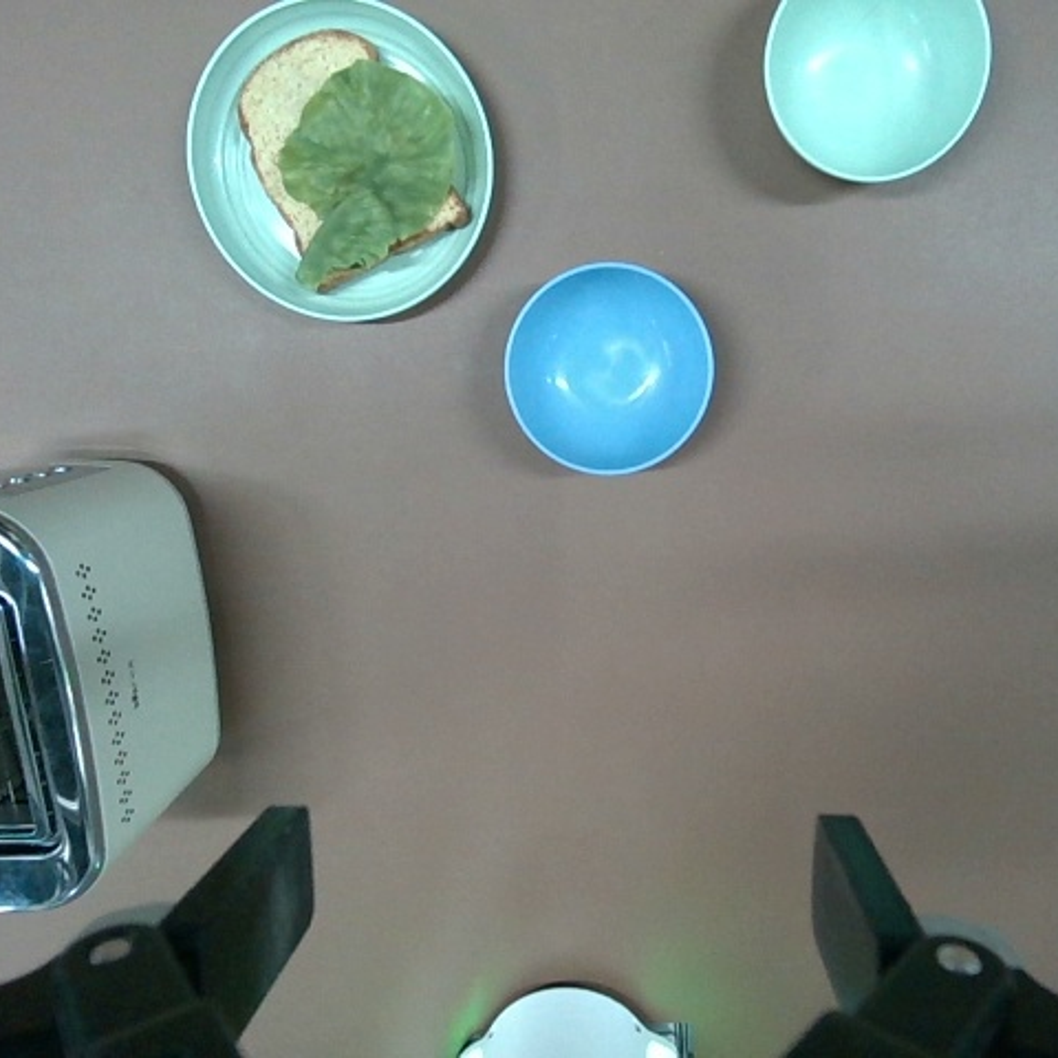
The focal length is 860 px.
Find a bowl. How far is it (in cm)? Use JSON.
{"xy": [878, 82], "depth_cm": 55.2}
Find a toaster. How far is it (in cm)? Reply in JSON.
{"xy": [60, 644], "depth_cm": 47.3}
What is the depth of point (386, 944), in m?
0.715
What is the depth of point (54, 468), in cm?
57.3
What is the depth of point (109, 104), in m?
0.565
